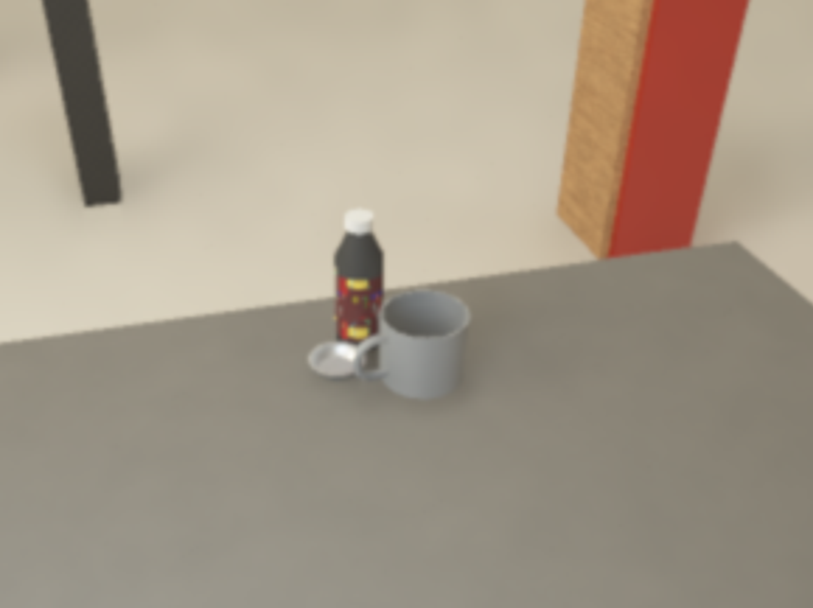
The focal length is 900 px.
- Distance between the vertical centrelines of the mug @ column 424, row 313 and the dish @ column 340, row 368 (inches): 3.7
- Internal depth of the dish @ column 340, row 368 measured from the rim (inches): 0.5
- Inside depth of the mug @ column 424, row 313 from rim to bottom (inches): 2.8
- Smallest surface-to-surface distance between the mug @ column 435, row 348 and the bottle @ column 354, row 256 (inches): 0.8
